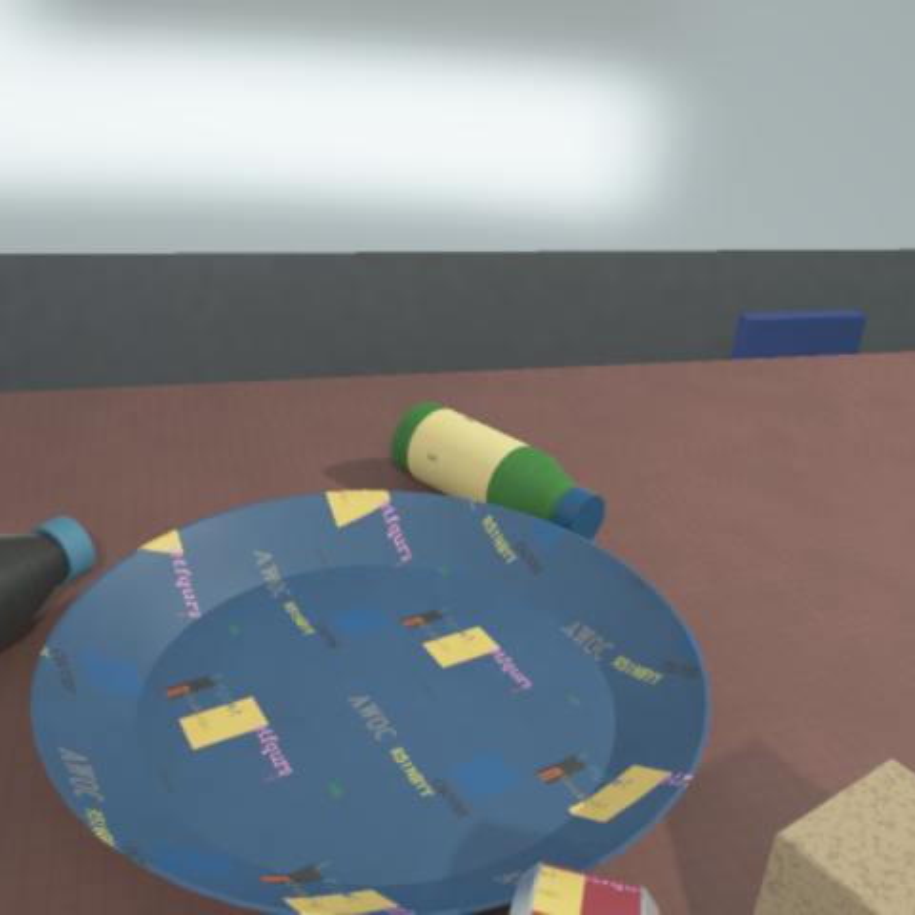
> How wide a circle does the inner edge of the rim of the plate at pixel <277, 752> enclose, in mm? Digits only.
262
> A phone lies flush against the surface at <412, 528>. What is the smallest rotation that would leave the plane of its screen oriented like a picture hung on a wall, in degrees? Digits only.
52
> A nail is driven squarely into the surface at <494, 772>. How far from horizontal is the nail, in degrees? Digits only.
90
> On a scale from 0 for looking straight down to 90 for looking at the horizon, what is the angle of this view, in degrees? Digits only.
64
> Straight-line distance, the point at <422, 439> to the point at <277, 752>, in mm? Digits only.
240
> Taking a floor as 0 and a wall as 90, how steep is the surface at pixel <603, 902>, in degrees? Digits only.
19
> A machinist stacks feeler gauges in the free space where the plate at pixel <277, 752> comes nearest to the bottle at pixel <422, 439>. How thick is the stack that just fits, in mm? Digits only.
17
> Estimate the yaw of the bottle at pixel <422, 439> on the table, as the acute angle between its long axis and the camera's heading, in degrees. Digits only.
46
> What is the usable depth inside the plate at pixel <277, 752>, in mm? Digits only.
26
